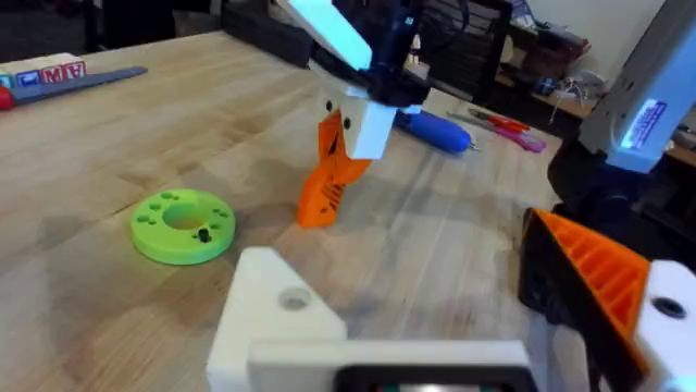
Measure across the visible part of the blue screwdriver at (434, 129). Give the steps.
Actual size ≈ 4.5 cm
Opposite edges: (427, 143), (440, 118)
Size in the image = √((440 - 427)² + (143 - 118)²) = 28 px
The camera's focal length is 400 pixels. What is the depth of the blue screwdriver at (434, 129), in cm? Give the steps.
Depth = focal length · actual size / size in the image = 400 · 4.5 / 28 = 64.3 cm
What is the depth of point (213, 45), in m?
0.789
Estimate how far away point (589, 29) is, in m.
2.092
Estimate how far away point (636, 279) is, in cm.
12.2
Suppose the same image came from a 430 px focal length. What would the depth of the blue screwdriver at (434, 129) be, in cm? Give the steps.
Depth = focal length · actual size / size in the image = 430 · 4.5 / 28 = 69.1 cm
